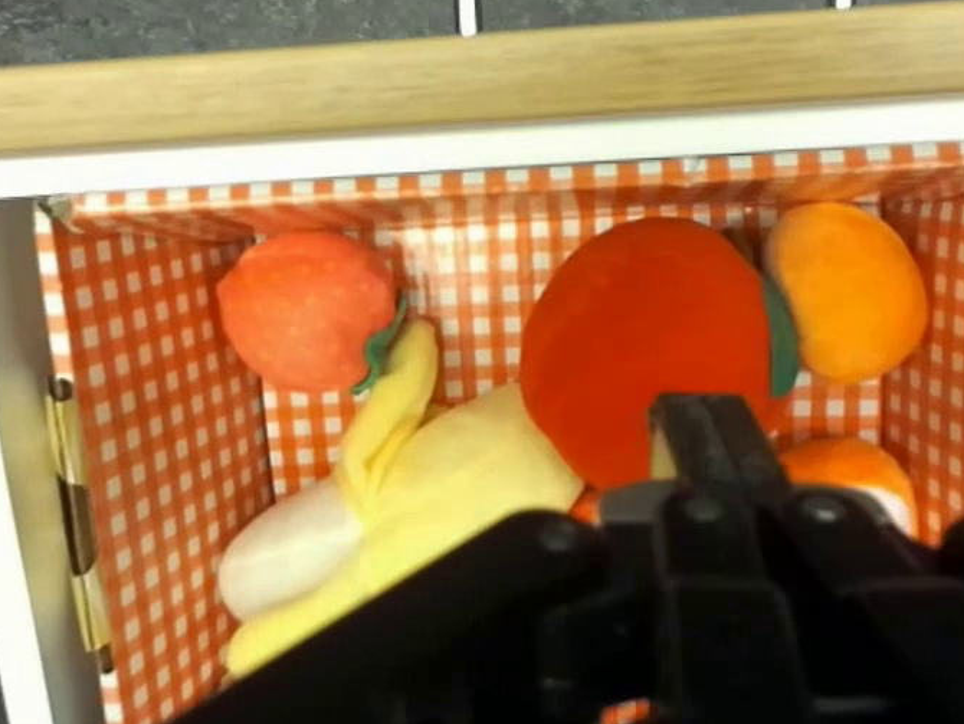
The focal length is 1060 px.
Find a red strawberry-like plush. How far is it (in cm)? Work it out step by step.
Pixel: (308, 302)
Endpoints: (219, 311), (399, 311)
Span in the image = 399 - 219 = 180 px
True span ≈ 5.6 cm
Distance = focal length · true span / span in the image = 1060 · 5.6 / 180 = 33.0 cm
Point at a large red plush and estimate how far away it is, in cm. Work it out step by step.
Pixel: (648, 317)
Endpoints: (522, 396), (762, 298)
Span in the image = √((762 - 522)² + (396 - 298)²) = 259 px
True span ≈ 6.6 cm
Distance = focal length · true span / span in the image = 1060 · 6.6 / 259 = 27.0 cm
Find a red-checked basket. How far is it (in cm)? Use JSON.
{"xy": [206, 444], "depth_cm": 33.5}
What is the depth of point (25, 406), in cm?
29.8
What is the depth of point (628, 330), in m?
0.259
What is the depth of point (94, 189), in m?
0.266
